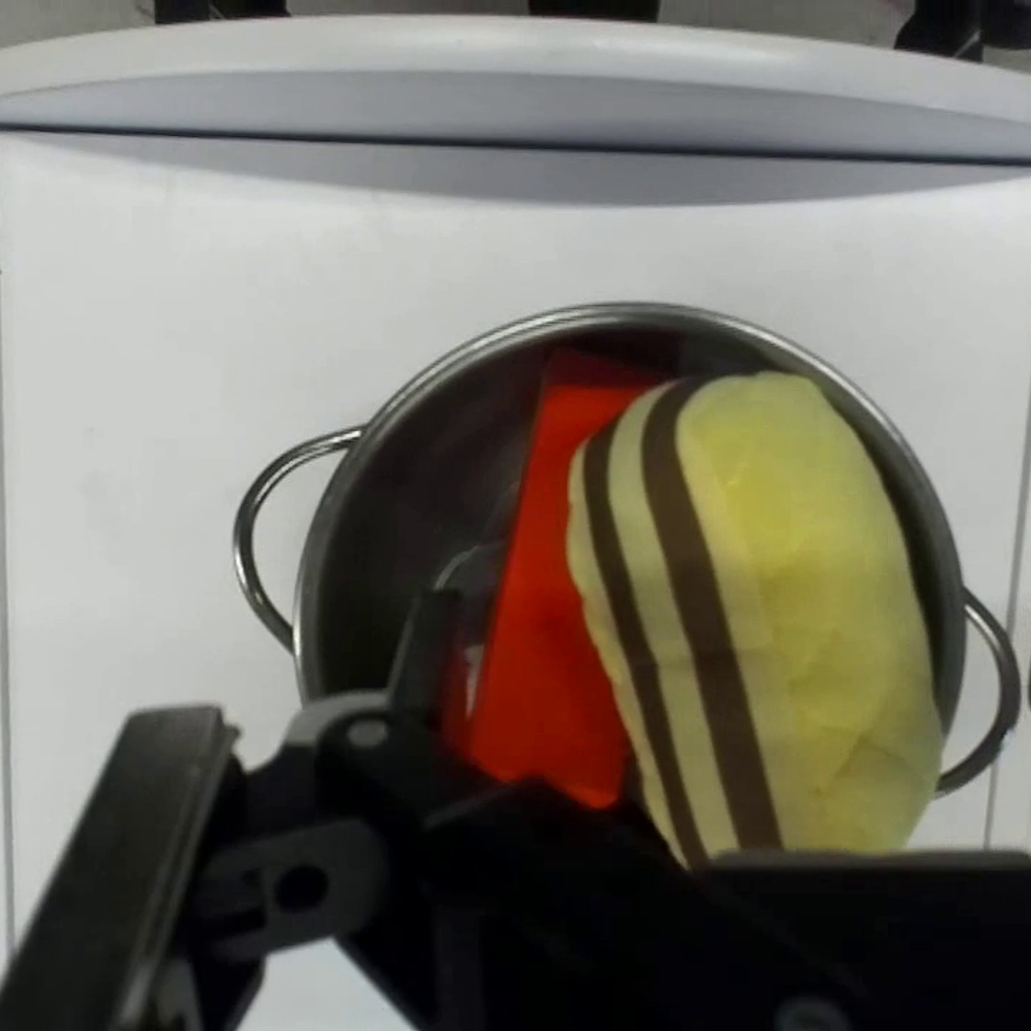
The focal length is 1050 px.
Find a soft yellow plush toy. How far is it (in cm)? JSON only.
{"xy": [735, 541], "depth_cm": 16.5}
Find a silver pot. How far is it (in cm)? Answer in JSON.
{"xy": [417, 503], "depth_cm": 22.4}
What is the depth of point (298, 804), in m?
0.112
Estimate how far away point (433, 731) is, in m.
0.122
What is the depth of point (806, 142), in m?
0.229
